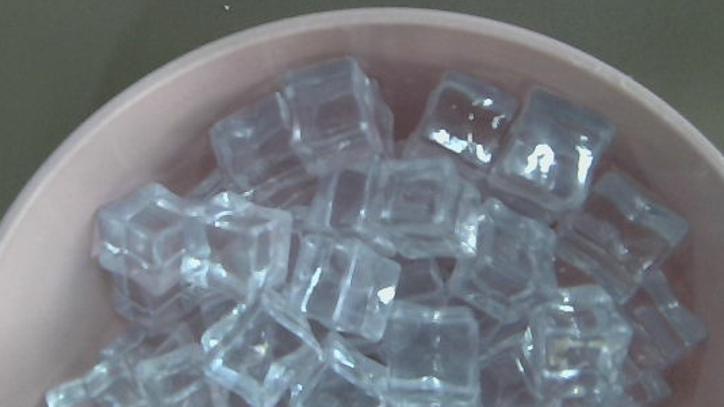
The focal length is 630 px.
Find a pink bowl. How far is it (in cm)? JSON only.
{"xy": [37, 321], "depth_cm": 16.2}
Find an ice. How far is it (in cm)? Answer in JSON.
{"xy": [554, 148], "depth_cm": 15.5}
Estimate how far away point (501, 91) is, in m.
0.163
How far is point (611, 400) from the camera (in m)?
0.165
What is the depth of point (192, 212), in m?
0.169
